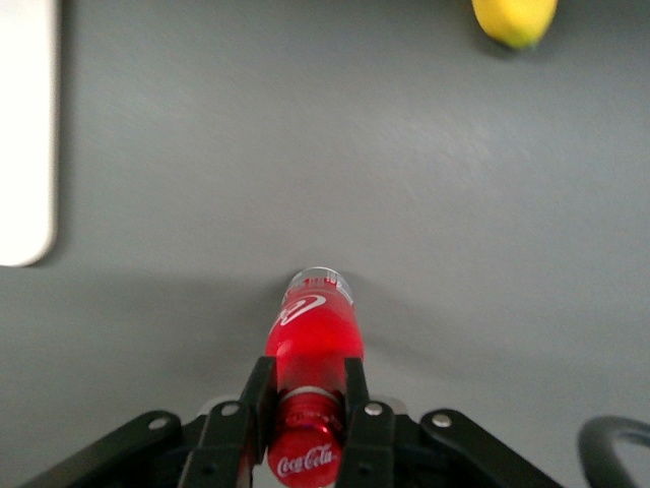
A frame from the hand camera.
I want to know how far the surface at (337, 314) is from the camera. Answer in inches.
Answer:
8.0 inches
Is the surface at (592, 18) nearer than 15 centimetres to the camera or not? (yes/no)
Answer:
no
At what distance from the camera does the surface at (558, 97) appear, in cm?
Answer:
31.4 centimetres
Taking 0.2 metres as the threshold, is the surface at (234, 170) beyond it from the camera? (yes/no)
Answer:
yes
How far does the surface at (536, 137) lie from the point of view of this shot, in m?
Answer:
0.318 metres
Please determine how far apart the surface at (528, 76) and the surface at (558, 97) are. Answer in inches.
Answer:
1.2 inches
